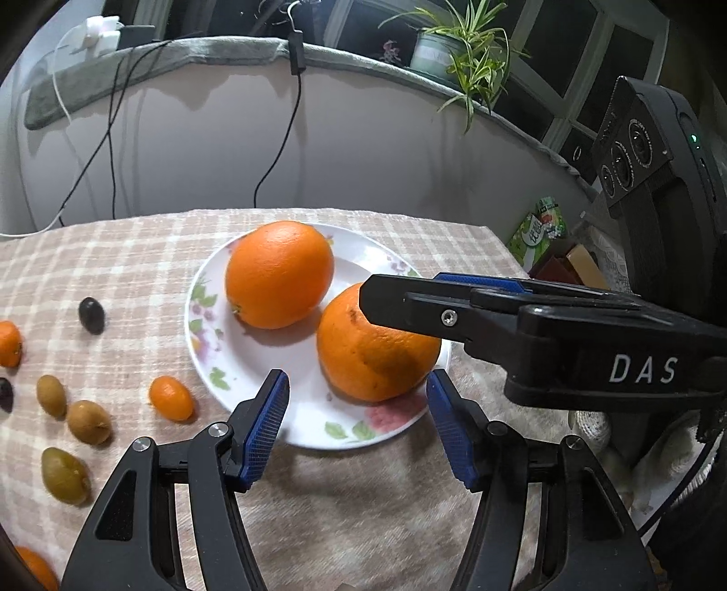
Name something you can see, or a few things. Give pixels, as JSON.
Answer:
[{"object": "white flowered plate", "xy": [255, 387]}]

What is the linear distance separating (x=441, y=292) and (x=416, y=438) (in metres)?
0.117

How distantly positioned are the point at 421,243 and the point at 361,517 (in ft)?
0.954

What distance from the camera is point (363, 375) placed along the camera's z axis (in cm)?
13.6

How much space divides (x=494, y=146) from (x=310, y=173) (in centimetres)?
39.2

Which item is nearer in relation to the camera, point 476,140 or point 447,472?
point 447,472

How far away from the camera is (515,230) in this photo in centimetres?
73.3

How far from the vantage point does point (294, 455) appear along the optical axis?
13.8 centimetres

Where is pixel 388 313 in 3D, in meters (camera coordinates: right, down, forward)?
(0.011, 0.004, 0.101)

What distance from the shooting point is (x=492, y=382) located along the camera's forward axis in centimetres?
21.2

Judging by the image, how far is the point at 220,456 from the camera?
0.219 ft

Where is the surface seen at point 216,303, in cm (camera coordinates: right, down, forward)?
(-9.1, 0.1, 16.4)

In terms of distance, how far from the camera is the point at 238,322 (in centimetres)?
17.2

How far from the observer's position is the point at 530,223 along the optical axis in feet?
2.221

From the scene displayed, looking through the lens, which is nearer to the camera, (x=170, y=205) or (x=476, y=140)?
(x=170, y=205)

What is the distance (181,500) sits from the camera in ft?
0.320

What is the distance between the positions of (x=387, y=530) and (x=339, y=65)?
49.2 centimetres

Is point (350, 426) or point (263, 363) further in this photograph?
point (263, 363)
